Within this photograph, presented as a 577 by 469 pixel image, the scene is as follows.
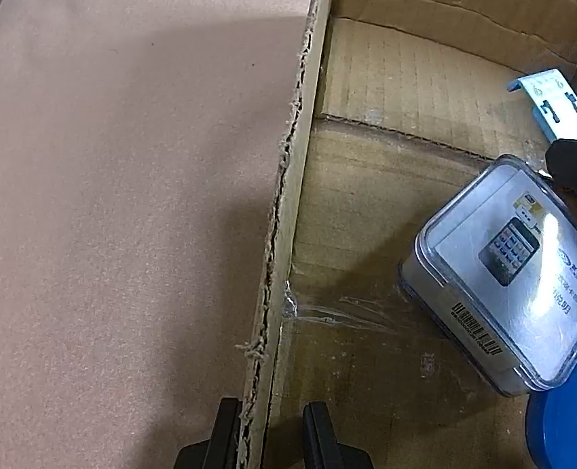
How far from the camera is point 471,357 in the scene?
0.13 meters

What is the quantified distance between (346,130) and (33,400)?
0.534ft

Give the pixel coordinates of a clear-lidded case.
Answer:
[509, 274]

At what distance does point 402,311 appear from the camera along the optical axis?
0.467ft

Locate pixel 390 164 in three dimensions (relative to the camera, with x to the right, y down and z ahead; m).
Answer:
(0.042, -0.030, 0.168)

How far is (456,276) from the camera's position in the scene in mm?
121

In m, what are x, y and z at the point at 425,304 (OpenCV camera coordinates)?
(0.047, 0.023, 0.136)

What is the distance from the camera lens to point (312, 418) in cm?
10.5

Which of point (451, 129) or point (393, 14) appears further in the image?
point (393, 14)

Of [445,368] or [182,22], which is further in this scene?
[182,22]

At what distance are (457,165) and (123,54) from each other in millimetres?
170

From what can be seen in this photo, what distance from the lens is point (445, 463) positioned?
0.394 feet

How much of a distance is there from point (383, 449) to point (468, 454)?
0.03m

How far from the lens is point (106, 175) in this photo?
160 mm

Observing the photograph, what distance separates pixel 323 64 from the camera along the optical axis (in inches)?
7.33

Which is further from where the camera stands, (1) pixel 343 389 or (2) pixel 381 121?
(2) pixel 381 121

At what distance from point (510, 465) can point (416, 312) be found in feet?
0.23

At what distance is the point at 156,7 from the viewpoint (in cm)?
20.9
